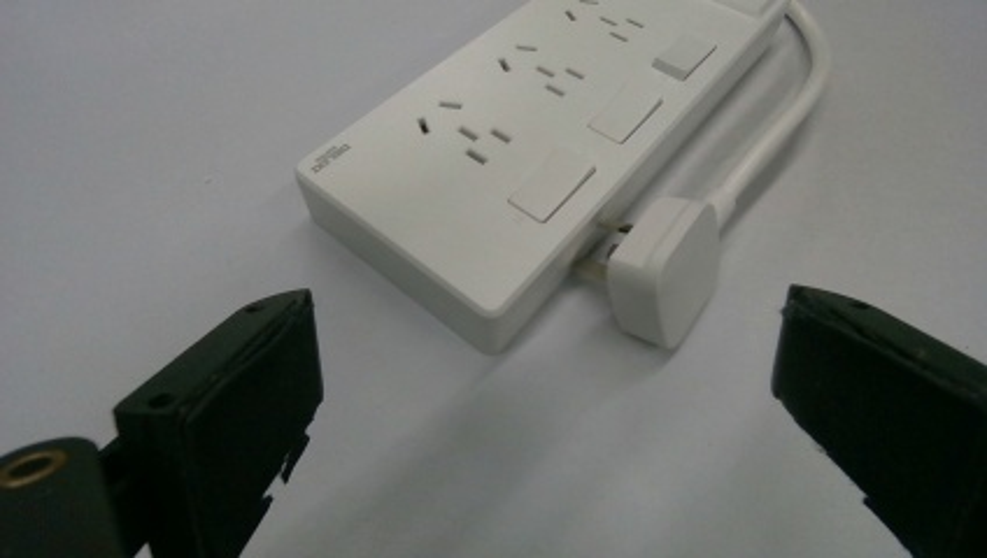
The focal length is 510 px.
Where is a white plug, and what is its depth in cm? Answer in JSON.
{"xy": [664, 268], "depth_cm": 13.3}
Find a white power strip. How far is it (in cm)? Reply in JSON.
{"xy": [501, 152], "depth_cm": 16.7}
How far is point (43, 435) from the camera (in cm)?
14.1
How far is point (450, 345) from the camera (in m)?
0.16
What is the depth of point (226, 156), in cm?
19.8
